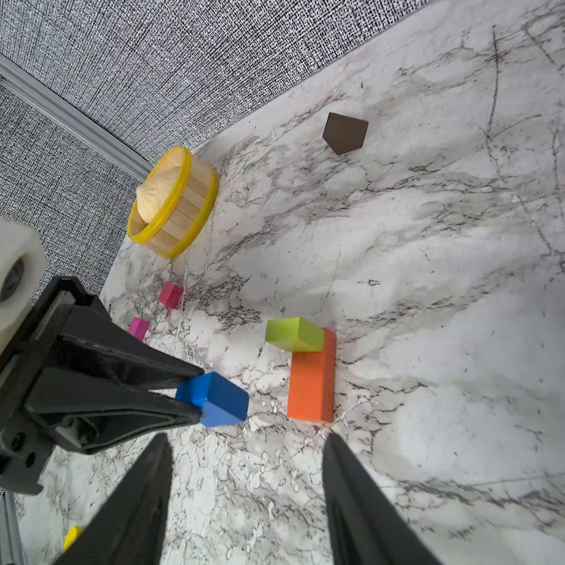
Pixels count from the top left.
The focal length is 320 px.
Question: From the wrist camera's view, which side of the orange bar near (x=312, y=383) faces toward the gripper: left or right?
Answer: left

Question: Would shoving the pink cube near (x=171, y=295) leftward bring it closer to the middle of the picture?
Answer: no

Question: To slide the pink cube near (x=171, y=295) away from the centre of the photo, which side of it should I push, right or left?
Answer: right

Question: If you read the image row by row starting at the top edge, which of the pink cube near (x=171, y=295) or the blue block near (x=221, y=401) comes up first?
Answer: the pink cube

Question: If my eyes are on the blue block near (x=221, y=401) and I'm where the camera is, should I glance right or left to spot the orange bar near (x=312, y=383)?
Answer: right

